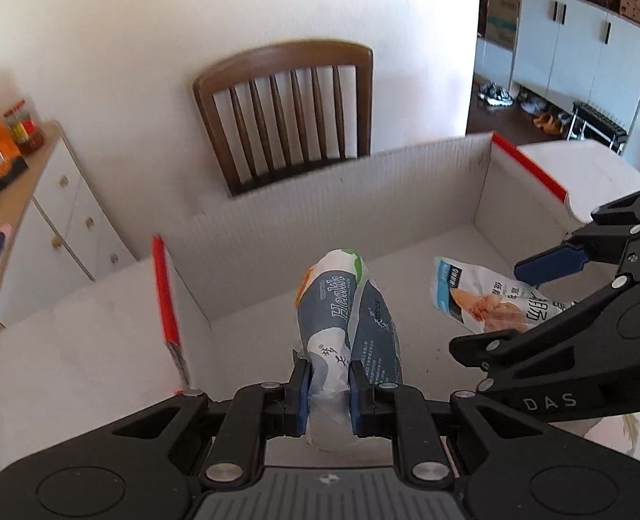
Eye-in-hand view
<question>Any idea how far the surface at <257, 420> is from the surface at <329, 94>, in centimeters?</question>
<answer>95.2 cm</answer>
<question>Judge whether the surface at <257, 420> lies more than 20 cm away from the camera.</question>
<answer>No</answer>
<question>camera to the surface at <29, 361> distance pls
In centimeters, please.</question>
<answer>27.8 cm</answer>
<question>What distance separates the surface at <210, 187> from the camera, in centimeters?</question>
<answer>103.0 cm</answer>
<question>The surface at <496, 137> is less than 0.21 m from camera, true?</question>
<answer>No</answer>
